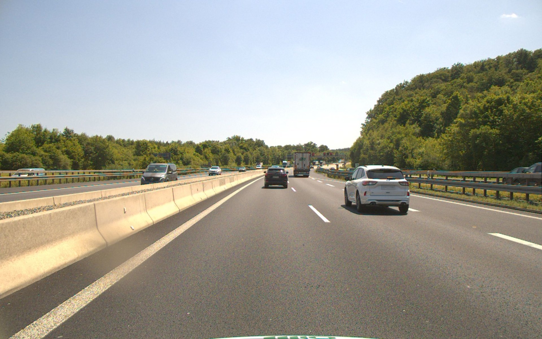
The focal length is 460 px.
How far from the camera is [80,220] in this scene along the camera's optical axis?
7.87 m

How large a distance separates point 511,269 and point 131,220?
7.90 meters

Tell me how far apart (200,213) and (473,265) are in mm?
9606

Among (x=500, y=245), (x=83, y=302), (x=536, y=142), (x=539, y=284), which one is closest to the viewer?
(x=83, y=302)

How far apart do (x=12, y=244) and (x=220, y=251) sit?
3.55 metres

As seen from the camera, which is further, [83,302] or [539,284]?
[539,284]

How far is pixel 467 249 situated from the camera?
347 inches

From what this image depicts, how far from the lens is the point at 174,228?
11.5 metres

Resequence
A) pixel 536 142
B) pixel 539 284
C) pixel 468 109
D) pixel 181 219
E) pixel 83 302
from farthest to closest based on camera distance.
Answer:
pixel 468 109 > pixel 536 142 > pixel 181 219 > pixel 539 284 > pixel 83 302

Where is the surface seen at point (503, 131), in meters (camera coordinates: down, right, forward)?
(-5.50, 37.68, 75.36)

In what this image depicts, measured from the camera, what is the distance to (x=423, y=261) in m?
7.72

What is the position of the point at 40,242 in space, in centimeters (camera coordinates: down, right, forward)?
(102, -332, 645)

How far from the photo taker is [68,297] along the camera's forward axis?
17.9 feet

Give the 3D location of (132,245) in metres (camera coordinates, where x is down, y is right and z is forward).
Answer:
(1.60, -3.07, 9.80)

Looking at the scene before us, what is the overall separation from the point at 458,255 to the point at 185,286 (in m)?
5.00

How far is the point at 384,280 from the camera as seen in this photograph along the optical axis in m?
6.30

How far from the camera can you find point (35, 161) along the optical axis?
253 ft

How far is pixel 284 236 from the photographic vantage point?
10386mm

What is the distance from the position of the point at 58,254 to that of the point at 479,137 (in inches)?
2945

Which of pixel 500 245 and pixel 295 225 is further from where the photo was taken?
pixel 295 225

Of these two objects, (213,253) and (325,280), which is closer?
(325,280)

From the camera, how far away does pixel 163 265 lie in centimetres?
714

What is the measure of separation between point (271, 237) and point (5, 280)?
18.9ft
